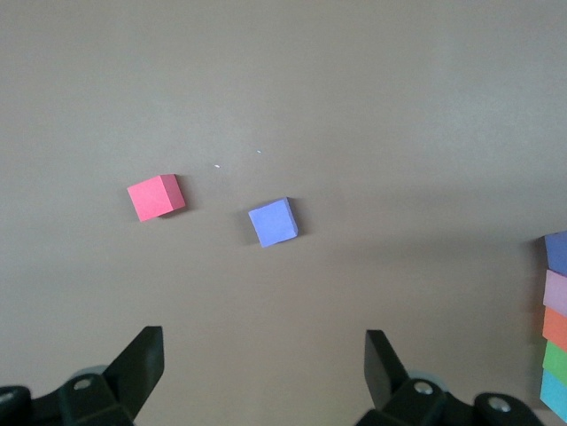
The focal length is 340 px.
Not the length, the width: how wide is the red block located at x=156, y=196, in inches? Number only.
3
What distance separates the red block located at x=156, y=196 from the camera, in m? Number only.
0.55
